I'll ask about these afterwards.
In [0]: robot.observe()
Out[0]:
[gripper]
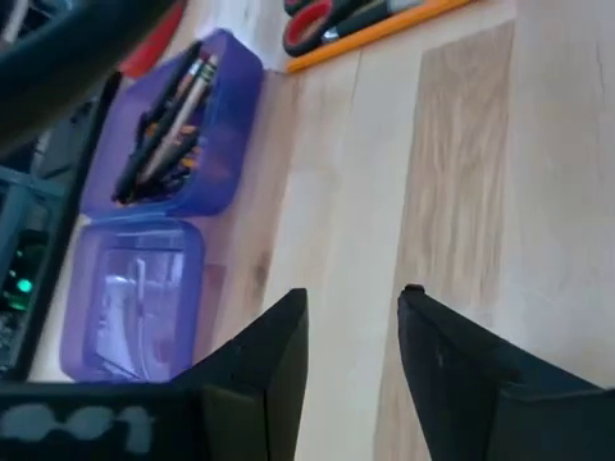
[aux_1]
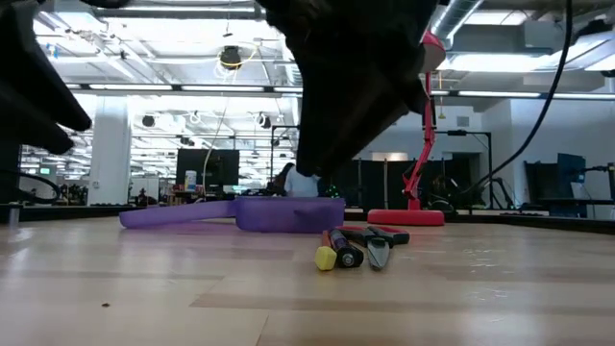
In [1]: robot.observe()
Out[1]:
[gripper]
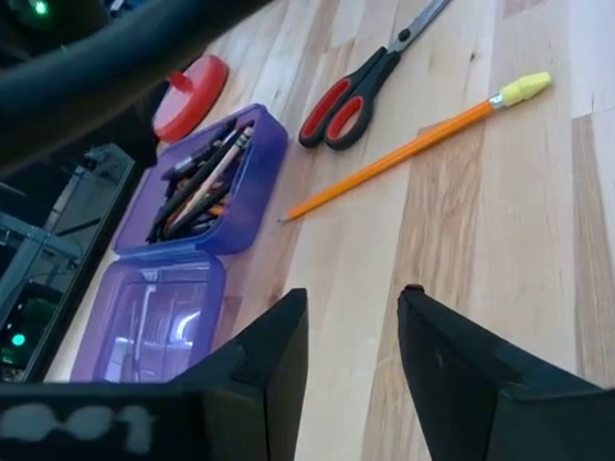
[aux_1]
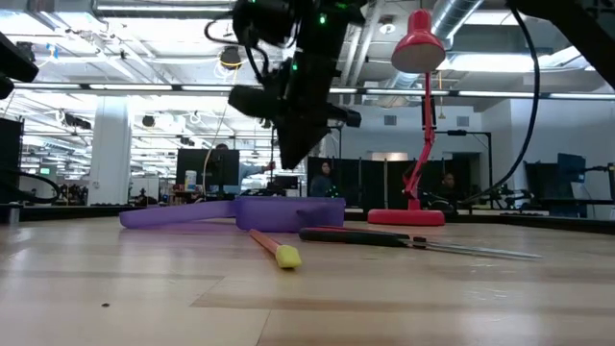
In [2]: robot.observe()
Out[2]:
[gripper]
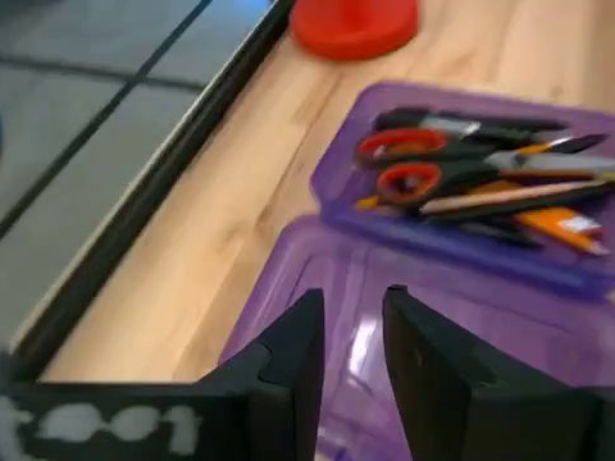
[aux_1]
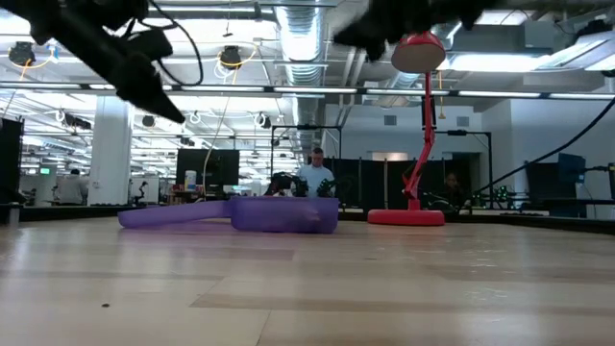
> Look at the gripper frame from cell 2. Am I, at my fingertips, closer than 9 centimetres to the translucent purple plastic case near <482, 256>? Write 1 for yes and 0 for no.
0
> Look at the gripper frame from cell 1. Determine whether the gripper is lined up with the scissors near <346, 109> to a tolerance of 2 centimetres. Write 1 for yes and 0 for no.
0
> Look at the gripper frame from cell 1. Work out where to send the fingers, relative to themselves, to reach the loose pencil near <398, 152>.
Shift 4.2 centimetres to the right, 1.3 centimetres up and 17.6 centimetres forward.
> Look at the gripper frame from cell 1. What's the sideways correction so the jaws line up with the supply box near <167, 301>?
14.9 centimetres to the left, more or less.
